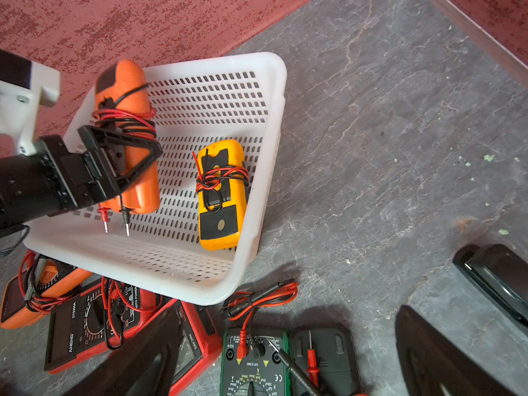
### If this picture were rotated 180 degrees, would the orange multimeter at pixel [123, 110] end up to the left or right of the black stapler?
Right.

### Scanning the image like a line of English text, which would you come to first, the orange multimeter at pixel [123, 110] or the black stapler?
The orange multimeter.

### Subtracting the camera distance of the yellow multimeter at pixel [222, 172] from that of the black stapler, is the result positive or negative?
Negative.

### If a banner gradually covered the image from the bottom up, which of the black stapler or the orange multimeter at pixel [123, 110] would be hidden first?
The black stapler.

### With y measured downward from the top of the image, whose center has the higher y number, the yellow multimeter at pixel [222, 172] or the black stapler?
The black stapler.

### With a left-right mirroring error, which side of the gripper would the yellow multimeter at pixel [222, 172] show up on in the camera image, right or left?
Right.

